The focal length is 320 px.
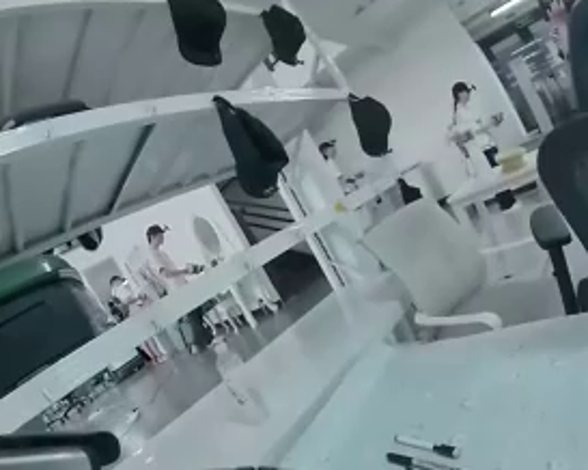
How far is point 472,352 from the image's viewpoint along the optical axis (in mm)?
553

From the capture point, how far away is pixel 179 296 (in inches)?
23.22

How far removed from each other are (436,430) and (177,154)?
1.072 m

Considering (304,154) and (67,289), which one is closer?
(67,289)

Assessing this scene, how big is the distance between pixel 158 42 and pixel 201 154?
45.2cm

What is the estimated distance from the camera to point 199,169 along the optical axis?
1.360 m

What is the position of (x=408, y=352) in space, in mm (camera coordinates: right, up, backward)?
(261, -254, -678)

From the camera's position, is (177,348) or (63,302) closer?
(63,302)

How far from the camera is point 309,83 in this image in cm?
146.6

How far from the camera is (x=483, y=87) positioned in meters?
4.229

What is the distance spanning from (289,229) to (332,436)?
1.720 feet

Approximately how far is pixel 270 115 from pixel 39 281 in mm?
914

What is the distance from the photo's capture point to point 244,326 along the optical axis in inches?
155.03

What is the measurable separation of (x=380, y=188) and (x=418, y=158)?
405.2cm

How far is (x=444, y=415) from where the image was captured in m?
0.438

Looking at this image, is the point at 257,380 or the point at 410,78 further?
the point at 410,78

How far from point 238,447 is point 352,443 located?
0.317m

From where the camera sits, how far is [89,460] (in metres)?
0.133

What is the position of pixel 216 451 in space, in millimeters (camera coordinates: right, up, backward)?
(-186, -522, -659)

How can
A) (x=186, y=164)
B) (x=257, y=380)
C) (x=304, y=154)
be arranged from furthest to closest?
(x=304, y=154) > (x=186, y=164) > (x=257, y=380)

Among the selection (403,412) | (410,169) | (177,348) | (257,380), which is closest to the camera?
(403,412)

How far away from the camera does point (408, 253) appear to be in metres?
1.163

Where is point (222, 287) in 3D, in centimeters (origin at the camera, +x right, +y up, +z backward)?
(-14.9, -10.8, -66.4)
